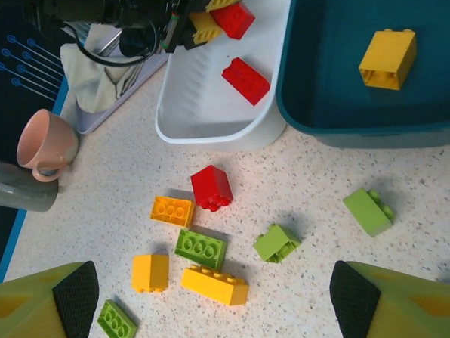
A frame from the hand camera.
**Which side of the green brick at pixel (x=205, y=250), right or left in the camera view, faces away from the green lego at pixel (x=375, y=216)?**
left

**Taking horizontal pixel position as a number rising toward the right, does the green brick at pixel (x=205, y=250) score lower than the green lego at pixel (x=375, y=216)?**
yes

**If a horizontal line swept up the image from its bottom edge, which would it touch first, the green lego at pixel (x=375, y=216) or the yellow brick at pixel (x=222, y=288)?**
the yellow brick

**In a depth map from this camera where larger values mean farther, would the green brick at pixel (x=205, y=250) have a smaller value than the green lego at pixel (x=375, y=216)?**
no

